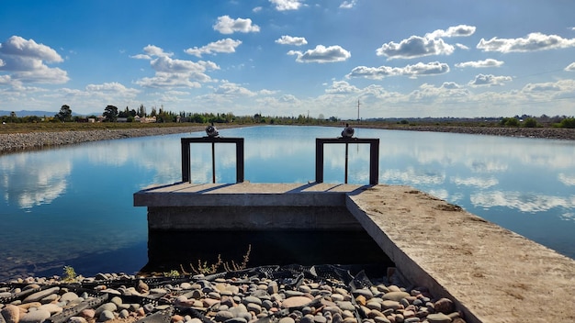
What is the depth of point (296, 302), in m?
4.574
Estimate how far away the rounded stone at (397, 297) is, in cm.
459.4
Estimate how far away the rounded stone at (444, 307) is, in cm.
395.5
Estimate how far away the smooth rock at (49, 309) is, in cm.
432.8
